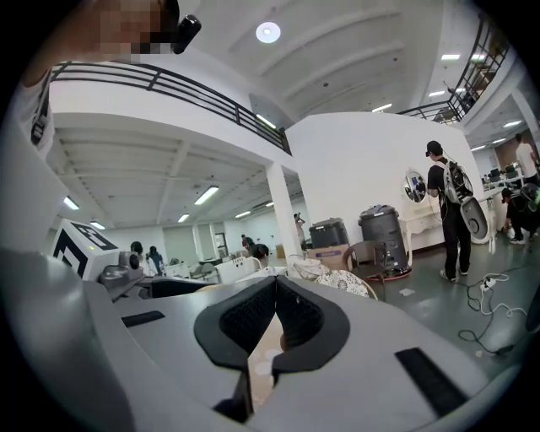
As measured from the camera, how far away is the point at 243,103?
91.98 inches

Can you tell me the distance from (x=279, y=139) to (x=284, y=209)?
207.2 cm

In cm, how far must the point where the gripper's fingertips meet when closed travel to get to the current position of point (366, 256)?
183.2

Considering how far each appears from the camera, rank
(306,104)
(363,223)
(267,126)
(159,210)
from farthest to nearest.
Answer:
(306,104), (159,210), (267,126), (363,223)

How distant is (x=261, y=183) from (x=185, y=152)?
93.64 inches

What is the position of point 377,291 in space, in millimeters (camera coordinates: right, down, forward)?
(1353, 999, 1243)

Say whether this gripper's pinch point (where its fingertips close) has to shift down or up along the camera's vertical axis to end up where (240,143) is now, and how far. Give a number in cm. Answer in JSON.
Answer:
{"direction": "up", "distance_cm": 106.0}

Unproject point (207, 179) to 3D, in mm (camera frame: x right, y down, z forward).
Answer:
(-1466, -787, 2569)

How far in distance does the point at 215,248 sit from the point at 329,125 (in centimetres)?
602.4

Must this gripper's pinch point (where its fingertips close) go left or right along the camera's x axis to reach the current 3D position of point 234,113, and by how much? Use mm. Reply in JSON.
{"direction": "left", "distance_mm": 698}

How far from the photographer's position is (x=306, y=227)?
17.222ft

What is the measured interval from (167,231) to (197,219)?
1.35 metres

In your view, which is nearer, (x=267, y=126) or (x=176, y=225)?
(x=267, y=126)

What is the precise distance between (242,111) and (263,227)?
495.4 centimetres

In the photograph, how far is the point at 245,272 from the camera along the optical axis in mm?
4201

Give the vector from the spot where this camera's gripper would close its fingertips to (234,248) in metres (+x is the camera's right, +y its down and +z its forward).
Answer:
(-1.752, 1.466, 5.445)

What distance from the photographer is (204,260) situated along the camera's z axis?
200.51 inches

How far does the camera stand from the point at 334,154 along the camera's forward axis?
7.731 ft

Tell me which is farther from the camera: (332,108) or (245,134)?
(332,108)

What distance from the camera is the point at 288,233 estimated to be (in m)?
2.05

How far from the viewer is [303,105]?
174.87 inches

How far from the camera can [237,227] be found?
582.1 centimetres

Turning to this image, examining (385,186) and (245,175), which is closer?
(385,186)

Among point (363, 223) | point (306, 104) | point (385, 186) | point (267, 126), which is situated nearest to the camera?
point (363, 223)

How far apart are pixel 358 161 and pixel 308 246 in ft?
8.48

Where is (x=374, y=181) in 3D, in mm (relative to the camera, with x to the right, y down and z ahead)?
(1837, -609, 1949)

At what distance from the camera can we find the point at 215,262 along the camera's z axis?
210.06 inches
